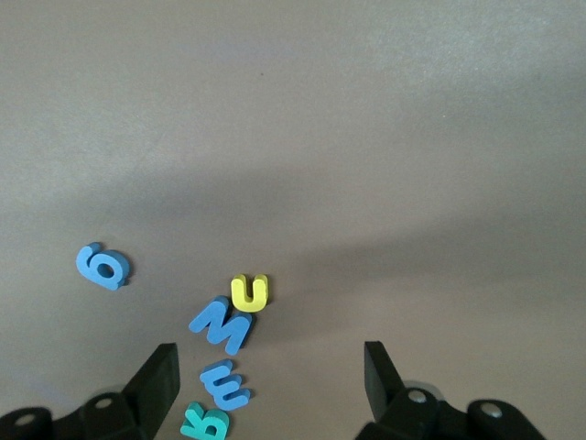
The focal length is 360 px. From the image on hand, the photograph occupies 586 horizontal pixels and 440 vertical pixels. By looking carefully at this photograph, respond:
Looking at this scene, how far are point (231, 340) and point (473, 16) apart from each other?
0.245m

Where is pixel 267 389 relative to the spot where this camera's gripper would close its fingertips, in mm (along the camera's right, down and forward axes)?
(-9, 65, 99)

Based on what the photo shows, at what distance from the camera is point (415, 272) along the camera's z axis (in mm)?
230

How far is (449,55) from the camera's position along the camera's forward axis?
195mm

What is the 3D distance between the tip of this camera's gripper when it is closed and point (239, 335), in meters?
0.086

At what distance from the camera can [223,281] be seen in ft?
0.792

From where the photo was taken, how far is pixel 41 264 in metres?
0.248

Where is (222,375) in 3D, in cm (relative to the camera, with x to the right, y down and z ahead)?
(-5.2, 11.0, 25.2)

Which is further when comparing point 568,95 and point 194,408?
point 194,408

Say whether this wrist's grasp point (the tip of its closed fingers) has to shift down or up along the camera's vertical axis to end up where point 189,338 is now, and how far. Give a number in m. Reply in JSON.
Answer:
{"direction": "down", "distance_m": 0.025}

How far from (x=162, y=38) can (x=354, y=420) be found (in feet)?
0.948

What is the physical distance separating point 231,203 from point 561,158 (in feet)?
0.653

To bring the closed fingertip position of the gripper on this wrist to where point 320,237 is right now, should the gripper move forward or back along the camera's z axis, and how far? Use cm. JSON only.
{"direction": "forward", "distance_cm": 6.4}

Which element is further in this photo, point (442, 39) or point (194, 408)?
point (194, 408)

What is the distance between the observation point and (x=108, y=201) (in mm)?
232

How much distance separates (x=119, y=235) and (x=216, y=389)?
12.9 cm

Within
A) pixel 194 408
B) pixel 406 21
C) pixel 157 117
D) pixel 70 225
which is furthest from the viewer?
pixel 194 408

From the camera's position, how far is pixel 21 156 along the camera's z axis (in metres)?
0.228

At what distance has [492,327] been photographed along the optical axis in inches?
9.30

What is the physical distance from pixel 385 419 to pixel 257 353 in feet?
0.570

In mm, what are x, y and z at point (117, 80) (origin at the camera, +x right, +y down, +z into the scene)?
(-106, -85, 211)

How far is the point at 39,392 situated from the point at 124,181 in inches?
7.66

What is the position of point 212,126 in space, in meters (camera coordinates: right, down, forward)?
(-0.050, -0.057, 0.214)

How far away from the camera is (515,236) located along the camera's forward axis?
0.219 meters

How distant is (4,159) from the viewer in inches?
9.04

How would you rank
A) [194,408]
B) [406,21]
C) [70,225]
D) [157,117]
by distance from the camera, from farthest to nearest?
[194,408] → [70,225] → [157,117] → [406,21]
